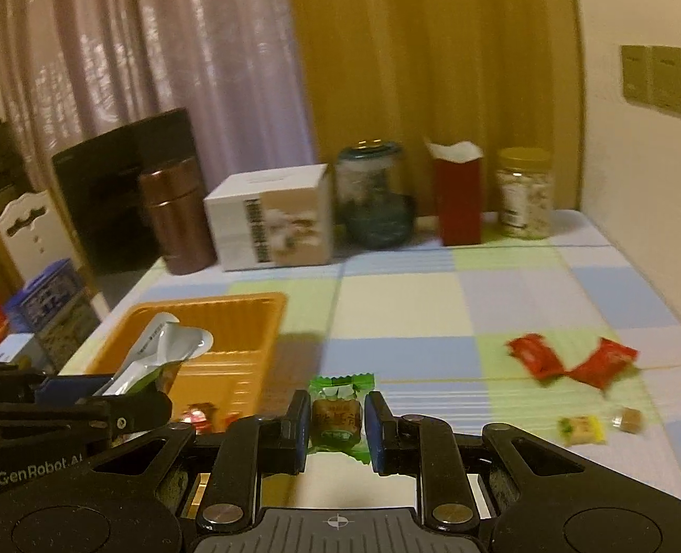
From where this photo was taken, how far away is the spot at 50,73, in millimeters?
1358 millimeters
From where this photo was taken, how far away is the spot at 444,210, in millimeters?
581 millimeters
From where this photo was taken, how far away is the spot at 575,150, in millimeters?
623 millimeters
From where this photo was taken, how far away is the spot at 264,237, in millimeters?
608 millimeters
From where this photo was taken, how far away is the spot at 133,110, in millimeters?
1433 millimeters
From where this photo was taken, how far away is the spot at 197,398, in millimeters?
394 millimeters
